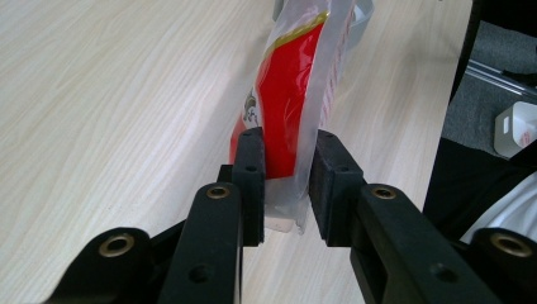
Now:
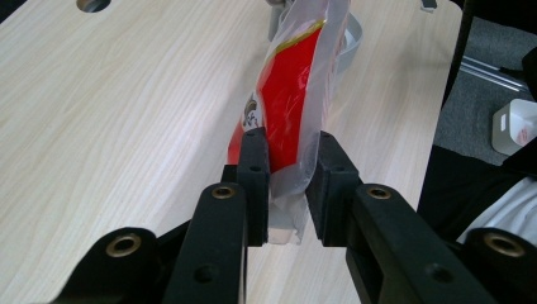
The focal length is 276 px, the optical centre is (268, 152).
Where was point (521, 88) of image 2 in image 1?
[524, 91]
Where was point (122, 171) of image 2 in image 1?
[115, 149]
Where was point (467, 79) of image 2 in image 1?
[470, 81]
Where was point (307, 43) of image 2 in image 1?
moved
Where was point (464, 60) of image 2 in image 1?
[469, 61]
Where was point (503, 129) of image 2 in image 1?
[506, 132]
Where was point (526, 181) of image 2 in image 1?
[535, 176]
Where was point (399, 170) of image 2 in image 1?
[406, 157]
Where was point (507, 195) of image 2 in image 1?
[516, 189]
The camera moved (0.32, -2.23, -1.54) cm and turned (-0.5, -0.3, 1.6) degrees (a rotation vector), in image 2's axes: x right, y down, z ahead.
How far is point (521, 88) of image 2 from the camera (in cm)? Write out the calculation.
In image 1: (524, 91)
Lens distortion: small
Corrected for the turn = (524, 91) rotated by (0.5, 0.3, -1.6) degrees = (525, 81)
Parallax in y = 81 − 88 = -7 px, too small to triangulate
Depth by eye ≈ 113.0 cm
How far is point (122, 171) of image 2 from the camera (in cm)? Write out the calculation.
In image 1: (115, 149)
Lens distortion: small
Corrected for the turn = (115, 149) rotated by (0.5, 0.3, -1.6) degrees = (117, 151)
Parallax in y = 151 − 171 = -20 px
Pixels from centre = 151 − 152 = -1 px
Depth = (focal length × move down − pixels from centre × move ahead) ÷ parallax = (276 × (-2.23) − (-1) × (-1.54)) ÷ (-20) = (-615.48 − 1.54) ÷ (-20) = -617.02 ÷ (-20) = 30.9 cm
